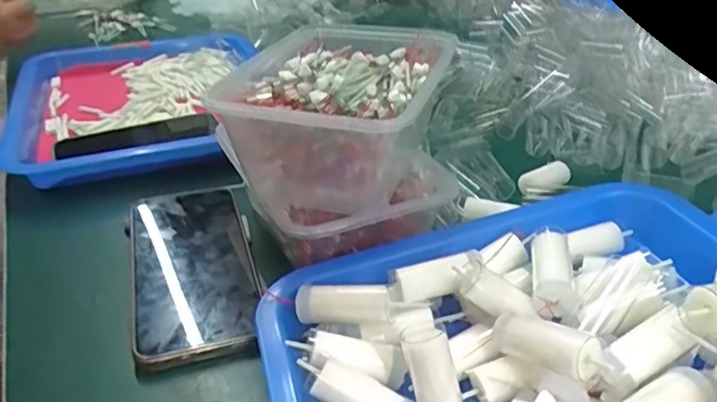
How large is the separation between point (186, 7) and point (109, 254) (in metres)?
0.75

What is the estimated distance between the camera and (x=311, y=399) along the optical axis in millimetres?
285

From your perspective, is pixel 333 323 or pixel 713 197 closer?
pixel 333 323

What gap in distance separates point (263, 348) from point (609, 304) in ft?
0.57

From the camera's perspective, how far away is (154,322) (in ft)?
1.11

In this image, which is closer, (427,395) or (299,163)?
(427,395)

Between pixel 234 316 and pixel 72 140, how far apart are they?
0.32 meters

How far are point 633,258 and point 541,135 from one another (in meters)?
0.26

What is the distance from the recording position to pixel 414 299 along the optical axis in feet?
1.04

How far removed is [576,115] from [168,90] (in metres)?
0.44

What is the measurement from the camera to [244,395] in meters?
0.31

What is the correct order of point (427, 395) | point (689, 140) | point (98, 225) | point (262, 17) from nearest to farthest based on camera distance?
point (427, 395)
point (98, 225)
point (689, 140)
point (262, 17)

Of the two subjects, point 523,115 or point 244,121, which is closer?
point 244,121

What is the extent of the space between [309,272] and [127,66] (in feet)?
1.62

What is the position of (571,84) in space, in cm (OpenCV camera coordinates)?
(21.8, -12.0, 60.0)

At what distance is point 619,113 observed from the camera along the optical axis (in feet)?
1.89

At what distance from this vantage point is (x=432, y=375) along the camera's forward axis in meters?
0.26

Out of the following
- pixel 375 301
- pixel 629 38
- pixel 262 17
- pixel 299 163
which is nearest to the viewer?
pixel 375 301

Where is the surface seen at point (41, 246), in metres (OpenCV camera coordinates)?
(-0.224, 0.032, 0.414)

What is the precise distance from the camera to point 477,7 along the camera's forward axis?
94.9cm

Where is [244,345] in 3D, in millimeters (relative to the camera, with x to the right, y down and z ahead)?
(-63, 81, 327)

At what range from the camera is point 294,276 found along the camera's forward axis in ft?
1.11

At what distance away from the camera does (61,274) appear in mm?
395
